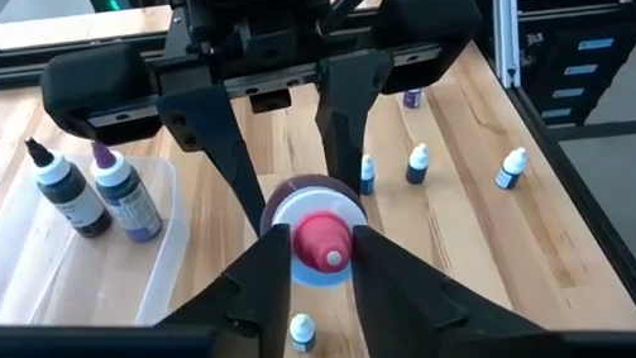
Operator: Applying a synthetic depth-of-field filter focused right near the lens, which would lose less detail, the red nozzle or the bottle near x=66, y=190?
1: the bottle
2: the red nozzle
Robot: 2
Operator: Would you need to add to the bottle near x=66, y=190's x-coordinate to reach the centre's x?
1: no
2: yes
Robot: 2
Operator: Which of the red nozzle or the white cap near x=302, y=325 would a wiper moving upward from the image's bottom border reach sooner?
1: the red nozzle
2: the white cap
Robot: 2
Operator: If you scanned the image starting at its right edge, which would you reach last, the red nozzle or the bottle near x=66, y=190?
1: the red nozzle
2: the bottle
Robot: 2
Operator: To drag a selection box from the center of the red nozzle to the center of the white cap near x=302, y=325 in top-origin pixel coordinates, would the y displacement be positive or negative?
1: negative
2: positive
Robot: 2
